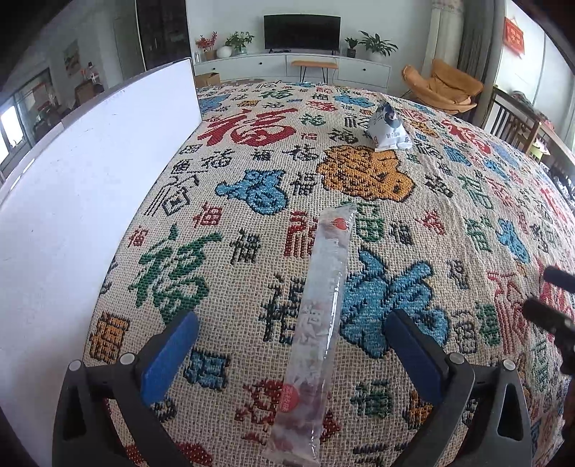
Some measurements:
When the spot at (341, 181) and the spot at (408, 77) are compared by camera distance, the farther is the spot at (408, 77).
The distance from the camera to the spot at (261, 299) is 11.7 cm.
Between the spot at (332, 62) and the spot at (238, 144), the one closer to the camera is the spot at (238, 144).
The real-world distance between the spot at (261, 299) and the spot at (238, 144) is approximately 17.0 cm.
